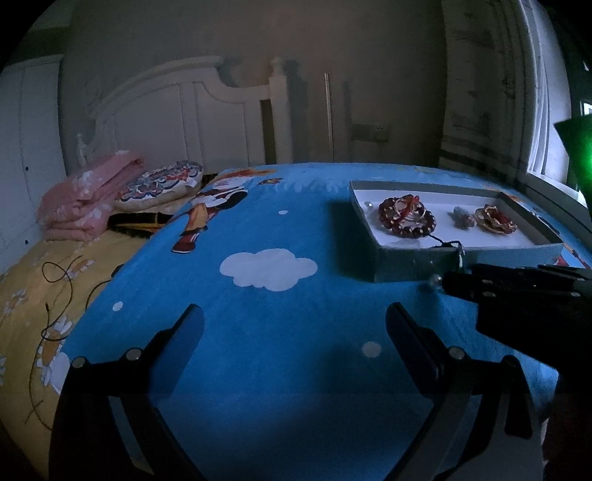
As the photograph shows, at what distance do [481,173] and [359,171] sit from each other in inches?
21.38

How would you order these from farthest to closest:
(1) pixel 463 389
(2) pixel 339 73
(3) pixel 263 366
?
(2) pixel 339 73
(3) pixel 263 366
(1) pixel 463 389

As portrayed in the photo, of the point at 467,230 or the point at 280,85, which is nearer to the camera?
the point at 467,230

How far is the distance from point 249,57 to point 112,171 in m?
0.82

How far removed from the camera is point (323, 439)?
0.08 m

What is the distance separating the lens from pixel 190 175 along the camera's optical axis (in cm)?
70.3

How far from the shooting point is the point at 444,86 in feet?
2.26

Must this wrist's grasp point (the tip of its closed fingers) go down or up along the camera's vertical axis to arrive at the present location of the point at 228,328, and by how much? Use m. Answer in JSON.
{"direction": "down", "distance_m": 0.024}

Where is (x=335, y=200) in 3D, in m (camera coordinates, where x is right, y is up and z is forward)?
(0.059, 0.064, 0.328)

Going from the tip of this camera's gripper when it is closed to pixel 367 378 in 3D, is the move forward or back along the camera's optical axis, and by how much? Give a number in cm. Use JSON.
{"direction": "back", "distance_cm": 2.3}

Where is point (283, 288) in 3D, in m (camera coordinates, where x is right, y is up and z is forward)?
(-0.010, -0.035, 0.178)

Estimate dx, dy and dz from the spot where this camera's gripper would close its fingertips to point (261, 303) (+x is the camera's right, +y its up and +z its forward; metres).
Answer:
(-0.025, -0.010, 0.035)

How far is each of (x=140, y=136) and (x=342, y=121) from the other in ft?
3.43

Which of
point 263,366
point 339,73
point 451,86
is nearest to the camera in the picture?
point 263,366

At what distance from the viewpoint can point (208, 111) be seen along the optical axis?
2.853 ft

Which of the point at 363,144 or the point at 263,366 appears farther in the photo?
the point at 363,144

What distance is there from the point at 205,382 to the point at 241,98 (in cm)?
103.5

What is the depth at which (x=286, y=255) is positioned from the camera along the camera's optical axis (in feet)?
0.71

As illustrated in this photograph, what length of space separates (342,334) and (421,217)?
0.583ft

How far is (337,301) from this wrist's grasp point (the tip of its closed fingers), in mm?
44

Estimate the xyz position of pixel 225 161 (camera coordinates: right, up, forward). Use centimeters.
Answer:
(-33.0, 38.9, 99.2)

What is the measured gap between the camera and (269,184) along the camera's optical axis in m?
0.41

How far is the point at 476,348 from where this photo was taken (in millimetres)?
105

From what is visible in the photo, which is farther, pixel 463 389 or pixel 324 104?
pixel 324 104

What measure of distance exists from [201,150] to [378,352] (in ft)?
3.65

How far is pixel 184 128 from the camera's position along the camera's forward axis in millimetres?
913

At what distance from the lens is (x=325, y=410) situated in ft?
0.31
